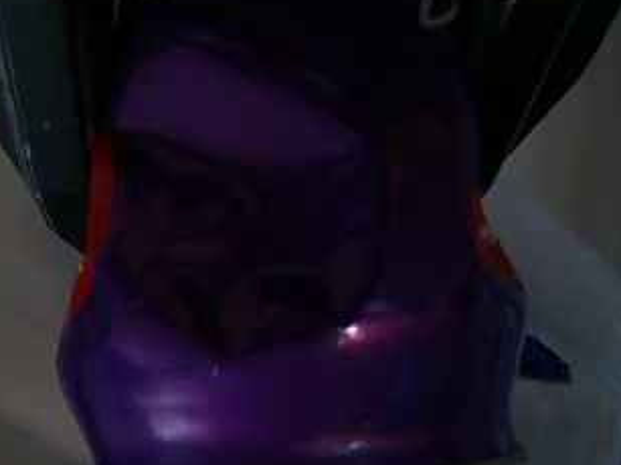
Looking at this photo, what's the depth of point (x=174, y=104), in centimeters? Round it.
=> Maybe 7 centimetres.
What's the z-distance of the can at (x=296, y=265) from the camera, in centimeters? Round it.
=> About 7 centimetres.
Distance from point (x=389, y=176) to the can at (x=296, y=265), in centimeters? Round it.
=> About 1 centimetre apart.
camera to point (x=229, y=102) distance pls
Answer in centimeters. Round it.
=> Close to 7 centimetres.
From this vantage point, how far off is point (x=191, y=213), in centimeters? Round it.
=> Depth: 7 centimetres.
